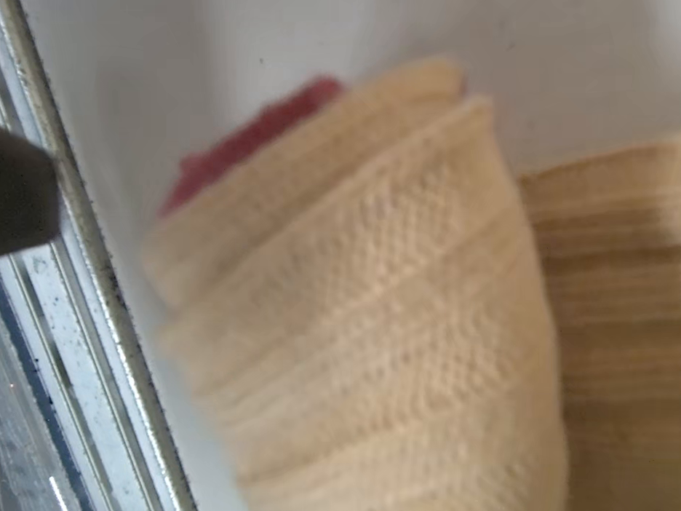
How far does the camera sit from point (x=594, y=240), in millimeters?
Maybe 64 mm.
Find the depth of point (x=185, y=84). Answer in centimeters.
Roughly 11.4 cm.
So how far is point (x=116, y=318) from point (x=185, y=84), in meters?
I get 0.074 m.
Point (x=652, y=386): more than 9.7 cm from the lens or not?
nope
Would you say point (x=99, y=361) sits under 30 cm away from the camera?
yep
